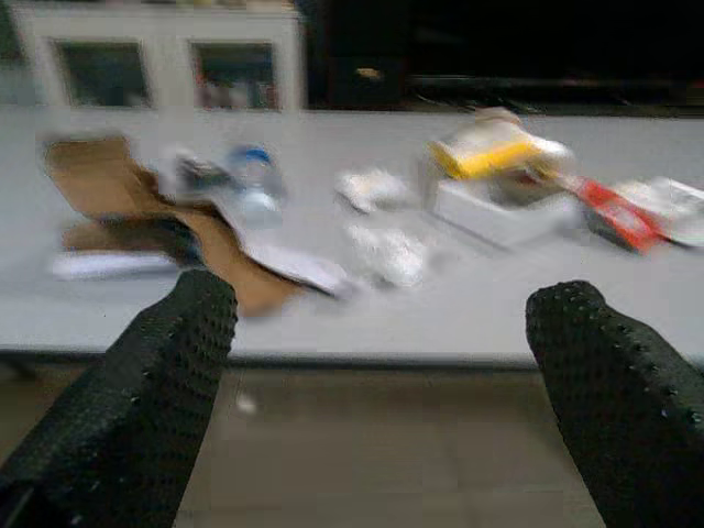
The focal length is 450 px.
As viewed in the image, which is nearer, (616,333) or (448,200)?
(616,333)

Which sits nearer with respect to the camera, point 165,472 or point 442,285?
point 165,472

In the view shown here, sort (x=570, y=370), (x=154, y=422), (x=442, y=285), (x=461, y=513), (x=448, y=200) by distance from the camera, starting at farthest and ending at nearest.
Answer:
(x=461, y=513)
(x=448, y=200)
(x=442, y=285)
(x=570, y=370)
(x=154, y=422)

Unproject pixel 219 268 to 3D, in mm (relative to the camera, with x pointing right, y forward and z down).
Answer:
(-99, 332, 7)

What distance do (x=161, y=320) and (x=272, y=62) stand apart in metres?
1.26

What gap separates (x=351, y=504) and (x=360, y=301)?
72.0 centimetres

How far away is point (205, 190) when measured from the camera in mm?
488

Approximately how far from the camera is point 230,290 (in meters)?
0.10

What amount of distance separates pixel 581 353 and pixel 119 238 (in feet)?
1.19

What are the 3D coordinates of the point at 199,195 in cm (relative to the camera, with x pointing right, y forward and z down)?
(-16.3, 47.7, -7.0)

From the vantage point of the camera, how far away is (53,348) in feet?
0.93

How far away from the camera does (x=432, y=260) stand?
1.194 ft

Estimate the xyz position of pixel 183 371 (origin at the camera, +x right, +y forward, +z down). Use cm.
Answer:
(-2.8, 7.3, 1.8)

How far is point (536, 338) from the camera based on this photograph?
0.10 metres

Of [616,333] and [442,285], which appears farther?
[442,285]

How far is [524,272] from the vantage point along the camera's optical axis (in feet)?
1.22

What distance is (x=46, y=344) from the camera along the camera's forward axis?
0.937ft

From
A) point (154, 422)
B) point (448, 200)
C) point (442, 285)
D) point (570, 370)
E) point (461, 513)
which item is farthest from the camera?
point (461, 513)

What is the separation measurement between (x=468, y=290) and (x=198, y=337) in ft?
0.96

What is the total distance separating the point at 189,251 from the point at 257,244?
54 mm

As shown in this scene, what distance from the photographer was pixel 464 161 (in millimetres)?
459

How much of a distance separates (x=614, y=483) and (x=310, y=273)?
29.3cm

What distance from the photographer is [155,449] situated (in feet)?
0.21
